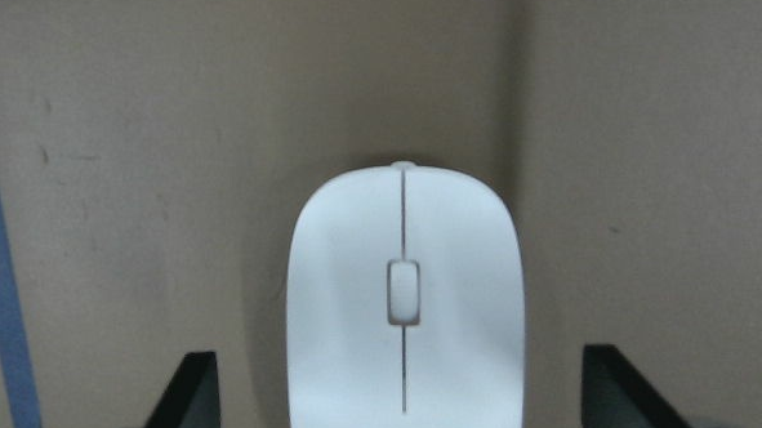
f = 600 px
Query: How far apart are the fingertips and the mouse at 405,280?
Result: Approx. 3.3cm.
